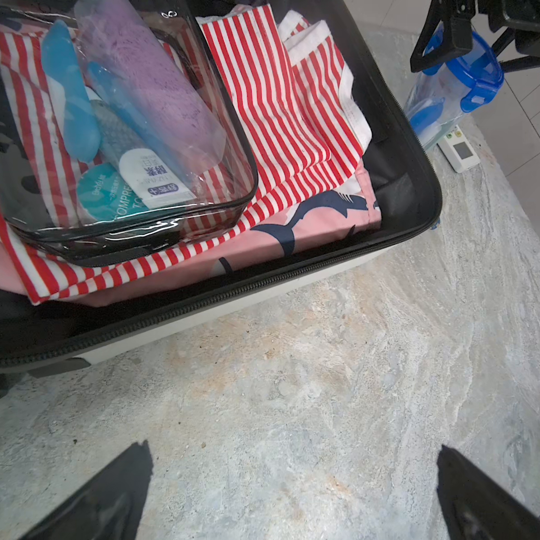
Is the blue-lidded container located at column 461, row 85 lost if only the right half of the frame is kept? no
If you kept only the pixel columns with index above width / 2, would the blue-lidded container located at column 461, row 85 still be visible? yes
